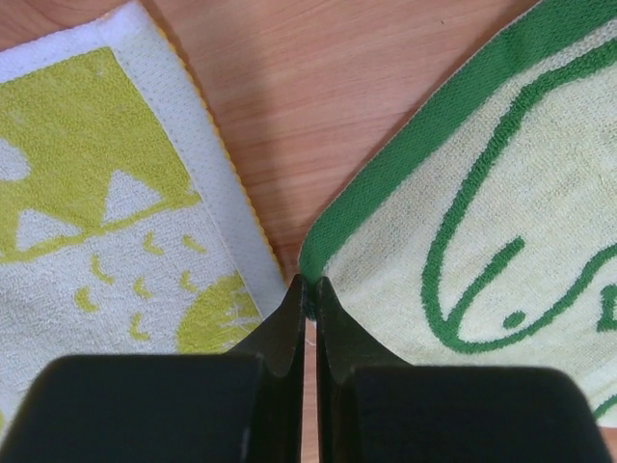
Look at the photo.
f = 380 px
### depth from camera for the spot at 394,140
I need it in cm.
12.4

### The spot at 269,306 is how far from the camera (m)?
0.151

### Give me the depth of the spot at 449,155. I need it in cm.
12.9

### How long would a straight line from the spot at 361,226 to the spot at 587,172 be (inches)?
3.4

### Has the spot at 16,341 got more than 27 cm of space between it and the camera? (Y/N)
N.

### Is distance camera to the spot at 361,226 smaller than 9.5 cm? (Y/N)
N.

